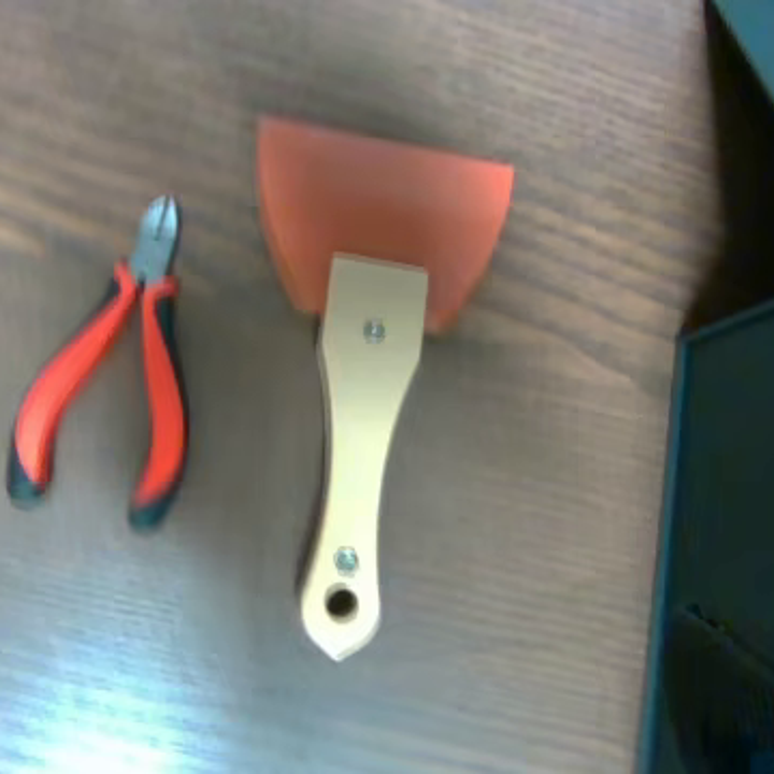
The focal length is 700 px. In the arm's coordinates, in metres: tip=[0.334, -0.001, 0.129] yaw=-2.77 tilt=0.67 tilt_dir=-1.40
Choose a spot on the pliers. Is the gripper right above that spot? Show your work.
Pliers: at (145, 278)
Going straight down, the gripper lands at: (258, 575)
Error right in the picture ≈ -0.041 m
Error up in the picture ≈ 0.096 m
Picture right, in the arm's axes = (cos(yaw), sin(yaw)) = (cos(-2.77), sin(-2.77)) = (-0.932, -0.363)
Picture up, in the arm's axes = (-sin(yaw), cos(yaw)) = (0.363, -0.932)
Move = error right × picture right + error up × picture up = -0.041 × (-0.932, -0.363) + 0.096 × (0.363, -0.932) = (0.073, -0.075) m
Goal = tip + move = (0.334, -0.001) + (0.073, -0.075) = (0.407, -0.076) m
Distance to move = √(0.073² + (-0.075)²) = 0.105 m
Lined up (within 0.02 m)? 0.105 ≥ 0.02, so no
